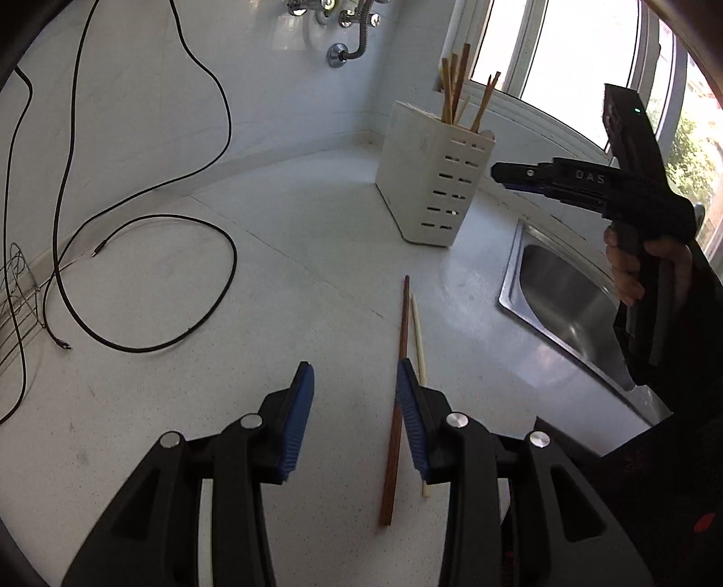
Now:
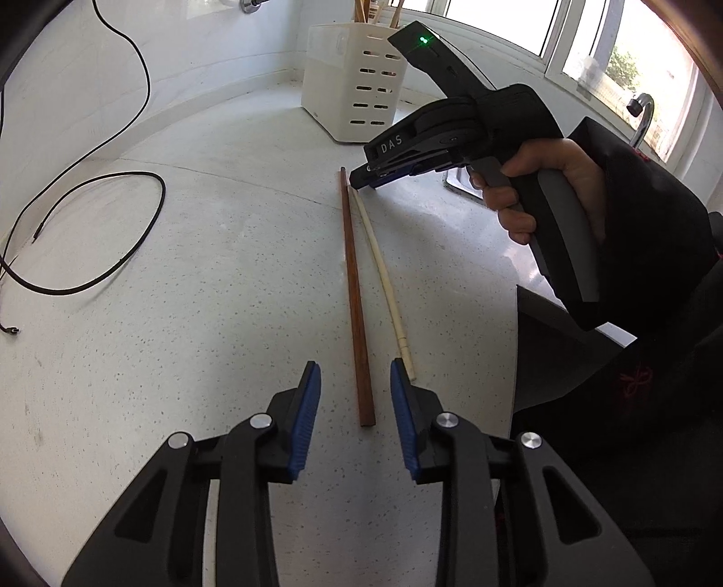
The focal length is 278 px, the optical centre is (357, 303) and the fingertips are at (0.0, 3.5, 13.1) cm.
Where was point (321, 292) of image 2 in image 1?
[370, 411]
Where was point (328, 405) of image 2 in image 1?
[358, 505]
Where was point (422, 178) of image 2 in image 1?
[477, 294]
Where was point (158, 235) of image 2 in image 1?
[227, 313]
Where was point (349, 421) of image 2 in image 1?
[371, 519]
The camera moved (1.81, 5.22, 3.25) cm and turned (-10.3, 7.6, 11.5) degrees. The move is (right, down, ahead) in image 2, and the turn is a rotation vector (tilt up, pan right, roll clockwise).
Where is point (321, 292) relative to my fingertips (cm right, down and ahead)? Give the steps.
In image 1: (370, 411)
Lens distortion: too large to triangulate
Estimated depth ≈ 18.2 cm
Right of the camera = (x - centre x) * depth / focal length = (321 - 357) * 18.2 / 278 = -2.4 cm
Down from the camera = (y - centre y) * depth / focal length = (292 - 303) * 18.2 / 278 = -0.7 cm
Offset = (right, down, depth) - fingertips = (-2.4, -0.7, 18.2) - (0.0, 3.5, 13.1) = (-2.4, -4.2, 5.1) cm
Between the fingers? no
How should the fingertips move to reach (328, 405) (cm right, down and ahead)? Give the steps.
In image 1: (358, 505)
Lens distortion: too large to triangulate
Estimated depth ≈ 14.1 cm
Right of the camera ≈ -1.5 cm
Down from the camera ≈ 5.4 cm
Offset = (right, down, depth) - fingertips = (-1.5, 5.4, 14.1) - (0.0, 3.5, 13.1) = (-1.5, 1.9, 1.0) cm
Between the fingers? no
